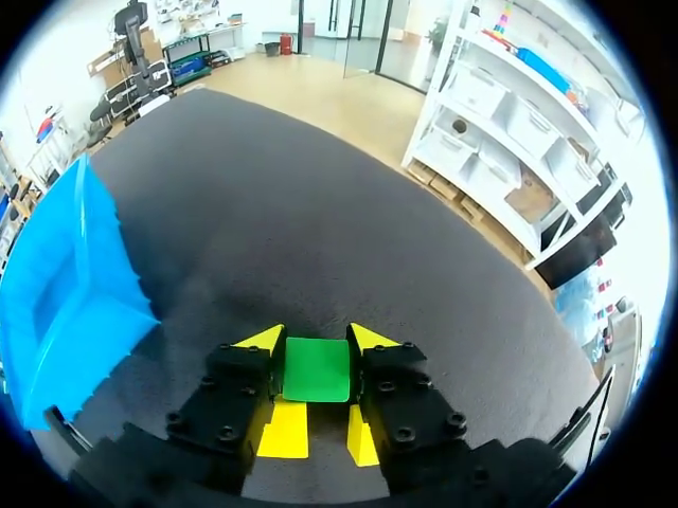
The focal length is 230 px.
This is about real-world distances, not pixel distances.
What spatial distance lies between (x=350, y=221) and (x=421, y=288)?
0.222 feet

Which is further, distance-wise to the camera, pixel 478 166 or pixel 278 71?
pixel 278 71

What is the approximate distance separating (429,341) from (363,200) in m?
0.112

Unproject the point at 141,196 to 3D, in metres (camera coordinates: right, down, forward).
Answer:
(-0.179, -0.049, 0.159)

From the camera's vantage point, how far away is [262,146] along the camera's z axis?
0.195 metres

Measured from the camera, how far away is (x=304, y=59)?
2426mm

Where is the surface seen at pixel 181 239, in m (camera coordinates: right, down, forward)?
(-0.106, -0.005, 0.141)

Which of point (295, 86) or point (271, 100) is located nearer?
point (271, 100)

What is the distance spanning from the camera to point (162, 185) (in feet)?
0.546

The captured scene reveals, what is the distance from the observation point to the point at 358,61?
2.267 metres

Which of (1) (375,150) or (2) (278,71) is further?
(2) (278,71)

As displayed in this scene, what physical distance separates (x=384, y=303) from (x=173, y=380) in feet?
0.462

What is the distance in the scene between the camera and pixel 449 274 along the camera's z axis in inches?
5.61

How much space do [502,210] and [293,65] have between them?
295.1cm

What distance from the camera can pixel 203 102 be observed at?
25.5 cm

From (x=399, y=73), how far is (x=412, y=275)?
10.114ft

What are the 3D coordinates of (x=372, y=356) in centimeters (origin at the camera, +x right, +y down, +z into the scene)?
(1.8, 4.2, 7.7)

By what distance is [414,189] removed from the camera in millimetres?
181

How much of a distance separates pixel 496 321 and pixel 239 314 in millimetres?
180

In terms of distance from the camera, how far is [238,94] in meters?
1.710

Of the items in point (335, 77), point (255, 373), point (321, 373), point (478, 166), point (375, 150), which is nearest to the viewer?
point (255, 373)

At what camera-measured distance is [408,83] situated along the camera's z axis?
6.997ft

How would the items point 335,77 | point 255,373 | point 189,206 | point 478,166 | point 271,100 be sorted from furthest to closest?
1. point 335,77
2. point 271,100
3. point 478,166
4. point 189,206
5. point 255,373
